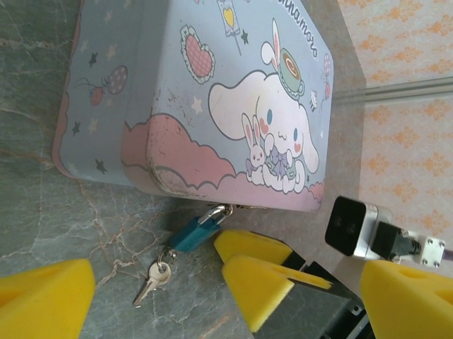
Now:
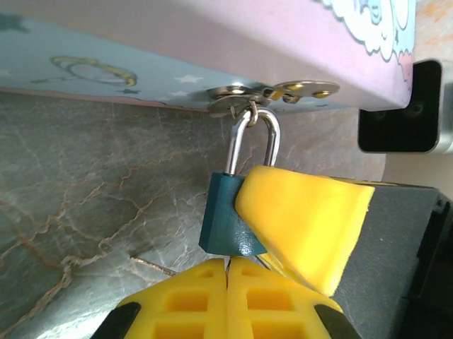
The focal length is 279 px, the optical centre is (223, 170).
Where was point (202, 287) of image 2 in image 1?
moved
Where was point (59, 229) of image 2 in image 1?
[116, 242]
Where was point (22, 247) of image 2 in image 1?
[99, 249]
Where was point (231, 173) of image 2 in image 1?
moved
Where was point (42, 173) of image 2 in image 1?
[116, 211]
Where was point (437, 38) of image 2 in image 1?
[380, 137]
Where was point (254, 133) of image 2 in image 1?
hidden
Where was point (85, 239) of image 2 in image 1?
[127, 251]
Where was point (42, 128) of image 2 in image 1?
[120, 188]
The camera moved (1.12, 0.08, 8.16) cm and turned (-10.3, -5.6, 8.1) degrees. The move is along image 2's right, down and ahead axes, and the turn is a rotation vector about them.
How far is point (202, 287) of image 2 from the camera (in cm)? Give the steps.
In image 1: it moved, so can't triangulate
Depth ≈ 7.2 cm
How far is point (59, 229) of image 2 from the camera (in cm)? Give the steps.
In image 1: (116, 242)
Lens distortion: small
Corrected for the turn = (116, 242) rotated by (10.3, 5.6, -8.1) degrees = (156, 201)
Parallax in x = 156 − 59 = 97 px
Pixels from centre = 156 − 223 = -67 px
Depth = (focal length × move right − pixels from centre × move ahead) ÷ parallax = (279 × 1.12 − (-67) × 8.16) ÷ 97 = (312.48 − (-546.72)) ÷ 97 = 859.2 ÷ 97 = 8.9 cm
